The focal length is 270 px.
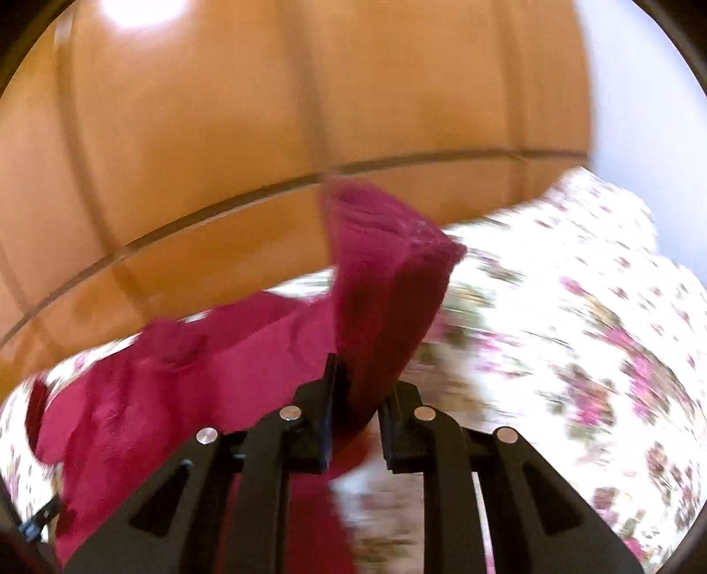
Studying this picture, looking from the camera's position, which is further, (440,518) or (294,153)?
(294,153)

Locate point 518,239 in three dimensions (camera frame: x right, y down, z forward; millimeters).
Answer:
(275, -95, 385)

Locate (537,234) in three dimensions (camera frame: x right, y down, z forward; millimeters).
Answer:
(322, -110, 390)

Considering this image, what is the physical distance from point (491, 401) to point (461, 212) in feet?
1.195

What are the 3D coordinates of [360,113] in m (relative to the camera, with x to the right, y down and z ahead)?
(0.010, -0.258, 0.320)

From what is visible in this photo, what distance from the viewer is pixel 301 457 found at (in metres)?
0.063

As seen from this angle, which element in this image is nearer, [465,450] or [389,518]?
[465,450]

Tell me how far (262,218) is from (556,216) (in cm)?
54.0

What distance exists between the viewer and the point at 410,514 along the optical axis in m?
0.142

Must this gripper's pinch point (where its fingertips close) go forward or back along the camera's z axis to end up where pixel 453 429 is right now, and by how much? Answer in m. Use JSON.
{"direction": "back", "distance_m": 0.062}

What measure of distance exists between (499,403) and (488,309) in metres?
0.124

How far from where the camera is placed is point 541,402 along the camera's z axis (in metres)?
0.189

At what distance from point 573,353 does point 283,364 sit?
29.9 cm

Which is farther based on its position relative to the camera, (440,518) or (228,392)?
(228,392)

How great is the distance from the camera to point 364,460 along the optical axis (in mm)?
183

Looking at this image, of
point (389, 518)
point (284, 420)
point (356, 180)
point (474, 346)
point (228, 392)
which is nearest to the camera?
point (284, 420)

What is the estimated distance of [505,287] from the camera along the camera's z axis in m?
0.315

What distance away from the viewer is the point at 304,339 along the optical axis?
251 mm

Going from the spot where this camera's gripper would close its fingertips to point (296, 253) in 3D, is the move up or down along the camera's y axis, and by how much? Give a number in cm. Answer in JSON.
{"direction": "up", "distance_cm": 10.4}

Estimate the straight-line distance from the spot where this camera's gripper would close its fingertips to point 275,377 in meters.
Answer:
0.126

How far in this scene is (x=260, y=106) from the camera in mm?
277

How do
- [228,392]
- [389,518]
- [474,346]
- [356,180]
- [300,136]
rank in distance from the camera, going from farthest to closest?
[356,180]
[300,136]
[474,346]
[228,392]
[389,518]

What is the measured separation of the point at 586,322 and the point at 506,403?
16.9cm

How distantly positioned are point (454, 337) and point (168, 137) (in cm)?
43.9

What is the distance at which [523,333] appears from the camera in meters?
0.256

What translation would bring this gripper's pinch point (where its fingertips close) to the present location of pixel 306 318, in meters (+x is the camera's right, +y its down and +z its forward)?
(-0.048, -0.015, 0.140)

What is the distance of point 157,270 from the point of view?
1.160 ft
